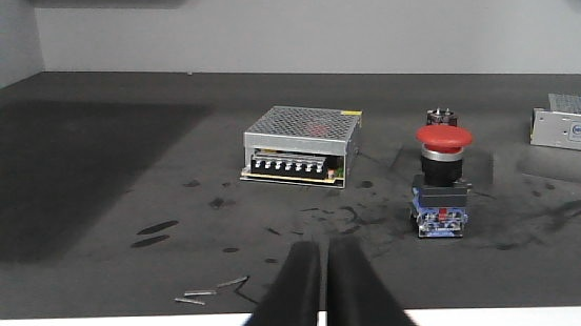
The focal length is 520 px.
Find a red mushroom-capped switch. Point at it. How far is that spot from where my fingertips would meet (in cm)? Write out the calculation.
Where the fingertips would meet: at (325, 274), depth ≈ 12.0 cm
Red mushroom-capped switch: at (440, 138), depth ≈ 35.5 cm
Ahead = object depth - fingertip depth = 35.5 - 12.0 = 23.5 cm
Right of the fingertips ≈ 7.9 cm
Down from the fingertips ≈ -3.4 cm
Straight-line distance = √(ahead² + right² + down²) = √(23.5² + 7.9² + (-3.4)²) = 25.0 cm
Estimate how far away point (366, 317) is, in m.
0.085
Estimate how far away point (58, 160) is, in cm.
51.3
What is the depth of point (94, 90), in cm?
79.6
